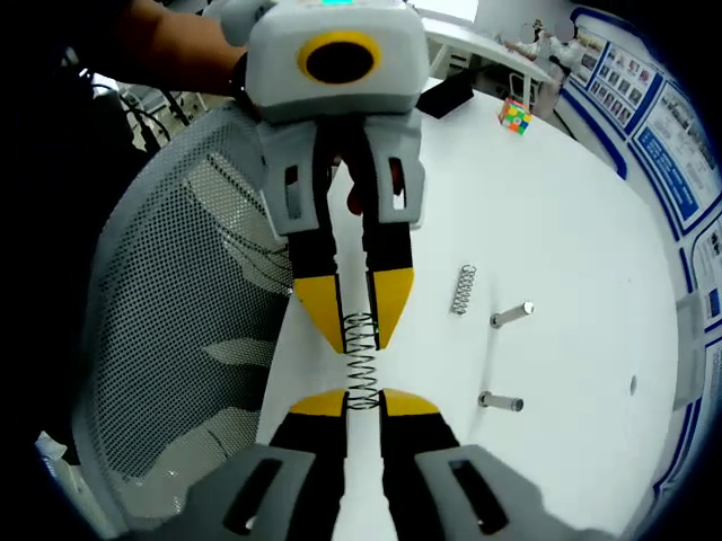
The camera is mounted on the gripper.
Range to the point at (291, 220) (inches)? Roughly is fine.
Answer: 4 inches
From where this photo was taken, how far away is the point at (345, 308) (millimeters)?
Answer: 224 millimeters
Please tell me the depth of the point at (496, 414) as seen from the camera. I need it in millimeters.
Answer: 187 millimeters
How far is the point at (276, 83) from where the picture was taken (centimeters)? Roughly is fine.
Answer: 6 centimeters
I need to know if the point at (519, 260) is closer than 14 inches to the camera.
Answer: yes
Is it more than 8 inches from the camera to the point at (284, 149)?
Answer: no
